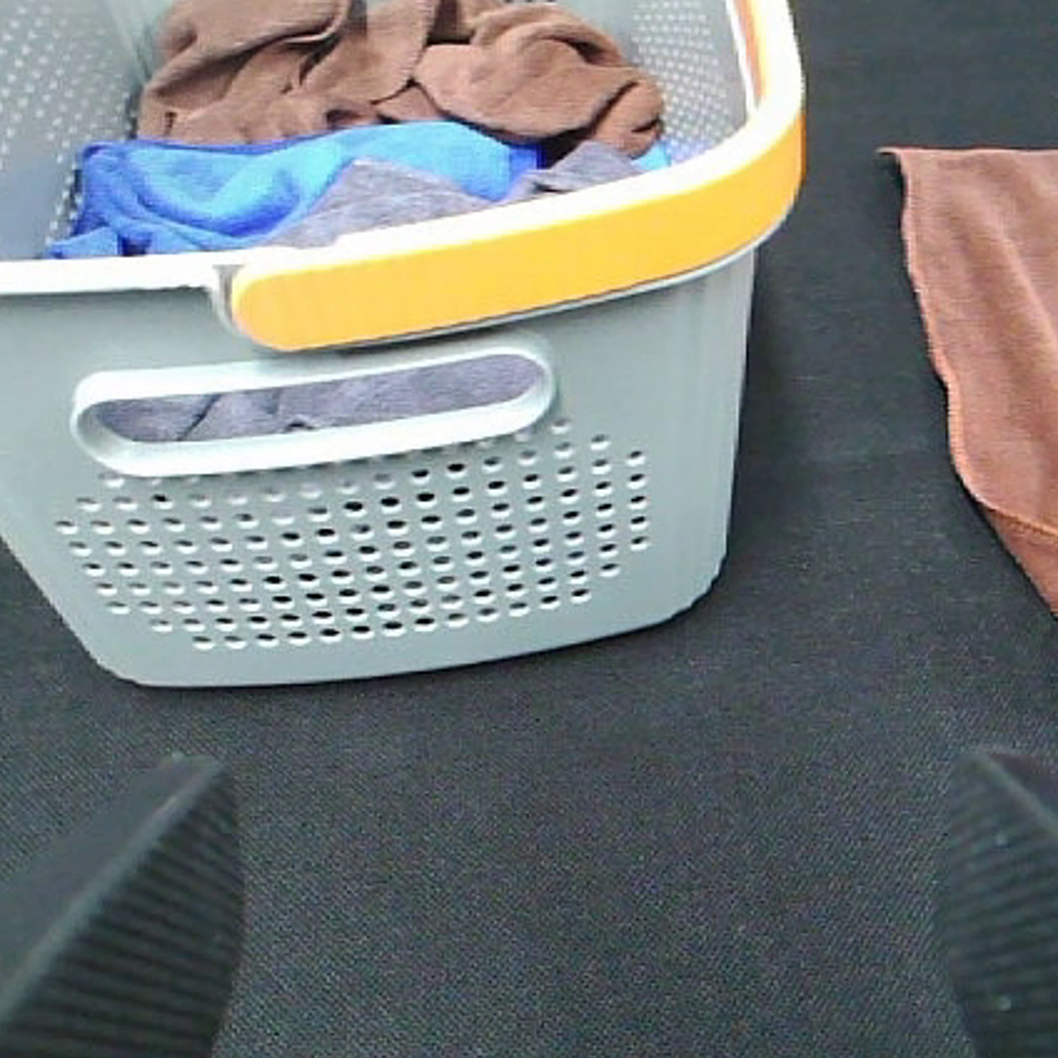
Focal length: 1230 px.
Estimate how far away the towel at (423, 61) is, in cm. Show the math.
Real span ≈ 21.0 cm
Opposite edges: (164, 55), (631, 66)
Apparent span = sqrt((631 - 164)^2 + (66 - 55)^2) = 467 px
Depth = focal length * real span / apparent span = 1230 * 21.0 / 467 = 55.3 cm
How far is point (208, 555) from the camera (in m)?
0.36
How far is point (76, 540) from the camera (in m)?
0.36
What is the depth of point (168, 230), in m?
0.48
